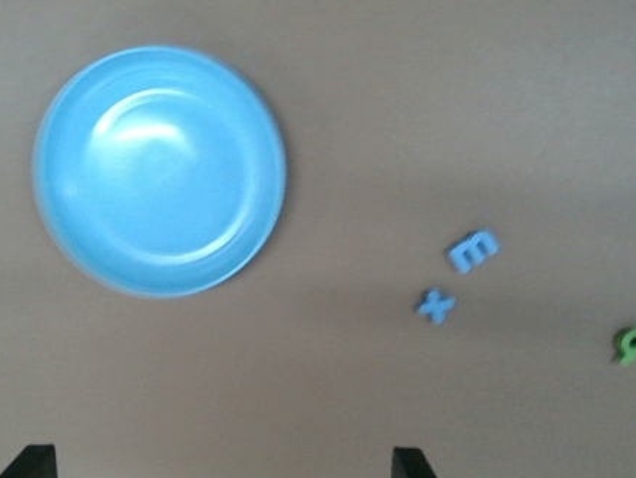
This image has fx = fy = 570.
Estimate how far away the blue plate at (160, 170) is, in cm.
45.8
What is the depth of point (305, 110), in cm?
46.5
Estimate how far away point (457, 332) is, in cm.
50.5
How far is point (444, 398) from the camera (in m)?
0.519
